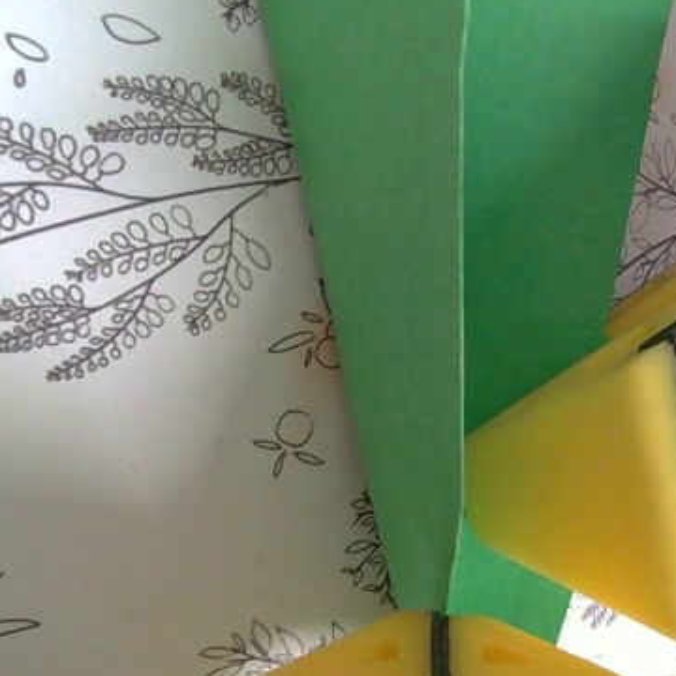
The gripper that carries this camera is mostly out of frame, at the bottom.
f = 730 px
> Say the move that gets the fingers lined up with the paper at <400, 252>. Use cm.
0.5 left, 4.5 up
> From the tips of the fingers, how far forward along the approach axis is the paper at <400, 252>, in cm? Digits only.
2.7
